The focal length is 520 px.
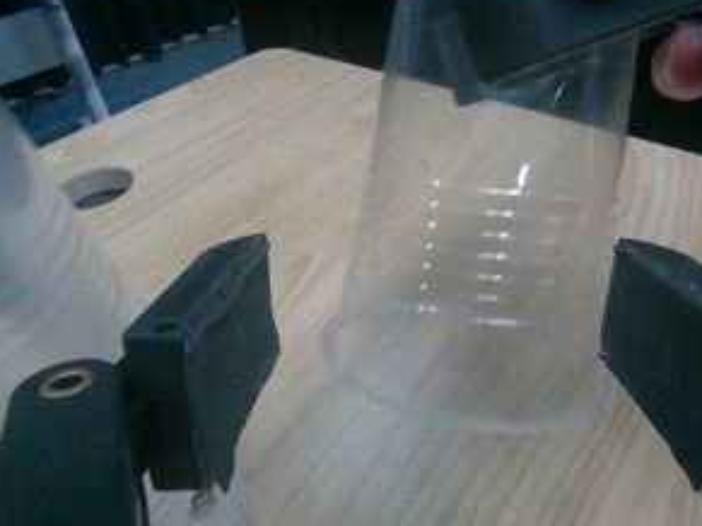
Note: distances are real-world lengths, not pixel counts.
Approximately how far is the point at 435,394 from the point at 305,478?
0.061m

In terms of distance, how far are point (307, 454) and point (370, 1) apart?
4.069 feet

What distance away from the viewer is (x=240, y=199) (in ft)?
1.090

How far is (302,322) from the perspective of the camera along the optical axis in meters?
0.251

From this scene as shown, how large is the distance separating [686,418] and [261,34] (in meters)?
1.443

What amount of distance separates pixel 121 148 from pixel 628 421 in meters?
0.369

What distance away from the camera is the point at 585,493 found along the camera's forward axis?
17.9 cm

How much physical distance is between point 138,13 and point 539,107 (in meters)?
2.356

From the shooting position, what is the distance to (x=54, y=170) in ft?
1.238

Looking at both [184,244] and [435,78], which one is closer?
[435,78]

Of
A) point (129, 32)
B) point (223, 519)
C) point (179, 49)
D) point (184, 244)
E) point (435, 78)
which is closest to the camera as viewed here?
point (435, 78)

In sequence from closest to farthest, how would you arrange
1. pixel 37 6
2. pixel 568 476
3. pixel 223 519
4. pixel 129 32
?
pixel 223 519 → pixel 568 476 → pixel 37 6 → pixel 129 32

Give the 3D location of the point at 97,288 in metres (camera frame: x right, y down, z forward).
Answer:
(-0.050, 0.005, 0.106)

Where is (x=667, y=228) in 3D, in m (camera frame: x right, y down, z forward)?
(0.177, -0.020, 0.279)

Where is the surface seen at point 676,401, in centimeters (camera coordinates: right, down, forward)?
(5.1, 2.2, 7.9)

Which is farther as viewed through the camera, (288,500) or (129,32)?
(129,32)

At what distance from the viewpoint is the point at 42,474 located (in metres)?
0.054

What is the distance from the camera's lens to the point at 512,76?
0.083 meters

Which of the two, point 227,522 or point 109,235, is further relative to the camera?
point 109,235

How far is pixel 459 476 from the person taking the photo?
18.8cm

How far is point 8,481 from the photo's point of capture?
0.054m

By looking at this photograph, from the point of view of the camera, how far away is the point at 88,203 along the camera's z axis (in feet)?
1.205

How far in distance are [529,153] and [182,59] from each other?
2.347 metres
